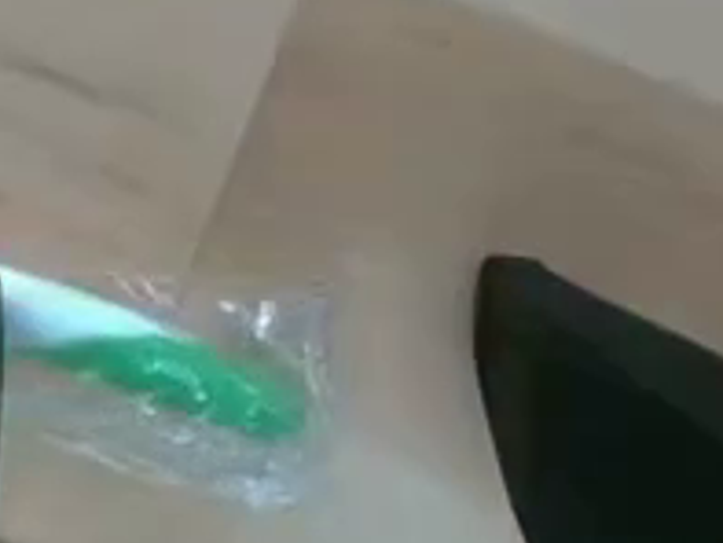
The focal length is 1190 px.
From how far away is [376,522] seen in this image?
12.1cm

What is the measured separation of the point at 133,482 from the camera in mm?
123

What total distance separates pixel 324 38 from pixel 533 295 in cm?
2.8

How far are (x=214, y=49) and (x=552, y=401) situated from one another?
4.0 centimetres

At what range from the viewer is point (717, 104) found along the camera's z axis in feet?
0.327

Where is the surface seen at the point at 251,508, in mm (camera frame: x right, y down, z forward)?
(-11, 23, 123)

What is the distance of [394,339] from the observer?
0.112m

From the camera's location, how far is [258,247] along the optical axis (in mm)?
111

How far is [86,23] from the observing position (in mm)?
104

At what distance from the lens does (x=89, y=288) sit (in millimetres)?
115

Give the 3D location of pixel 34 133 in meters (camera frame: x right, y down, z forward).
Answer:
(-0.031, -0.013, 0.109)

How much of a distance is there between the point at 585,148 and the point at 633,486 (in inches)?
1.07

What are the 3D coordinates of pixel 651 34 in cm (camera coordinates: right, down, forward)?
(2.2, -1.9, 9.8)

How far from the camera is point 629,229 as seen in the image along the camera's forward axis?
105 millimetres

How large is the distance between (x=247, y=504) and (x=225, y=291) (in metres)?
0.023

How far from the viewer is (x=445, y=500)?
0.119 meters
